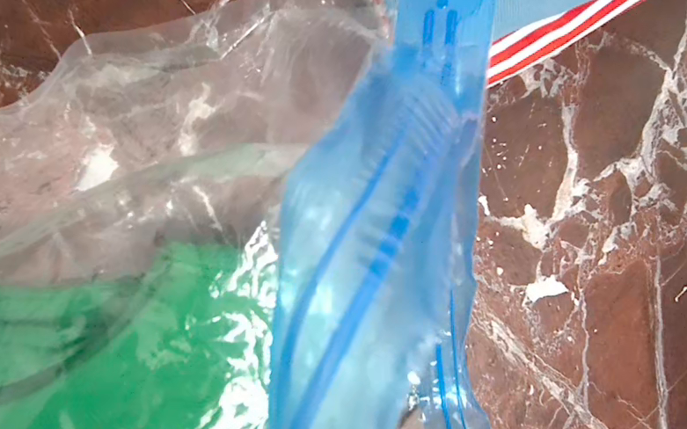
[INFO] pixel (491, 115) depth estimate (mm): 330
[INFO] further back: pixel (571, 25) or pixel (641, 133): pixel (641, 133)
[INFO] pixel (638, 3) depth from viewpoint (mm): 377
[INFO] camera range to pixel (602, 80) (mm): 364
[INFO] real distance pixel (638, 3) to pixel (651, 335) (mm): 187
